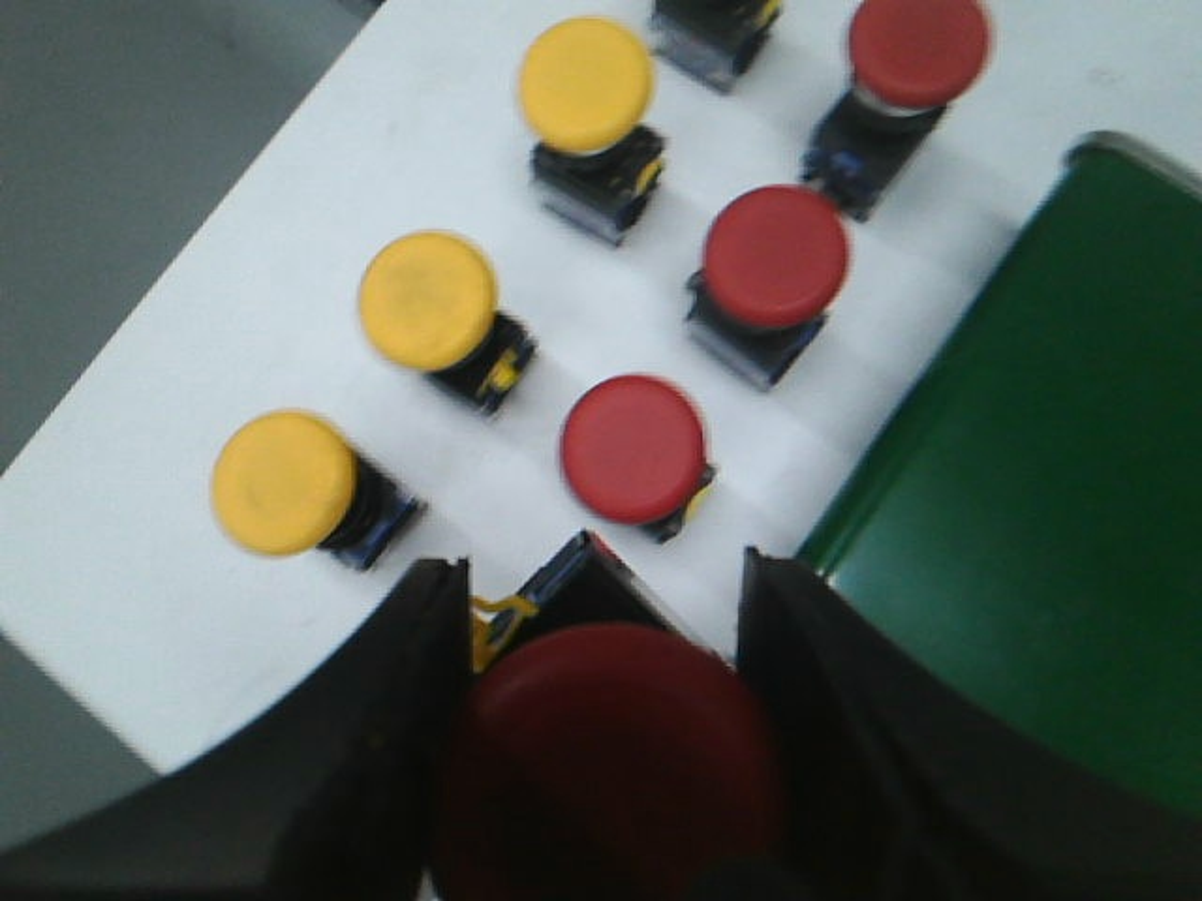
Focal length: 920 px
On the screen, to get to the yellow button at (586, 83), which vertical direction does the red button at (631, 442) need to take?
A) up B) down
A)
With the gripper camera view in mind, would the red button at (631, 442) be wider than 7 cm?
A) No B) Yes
A)
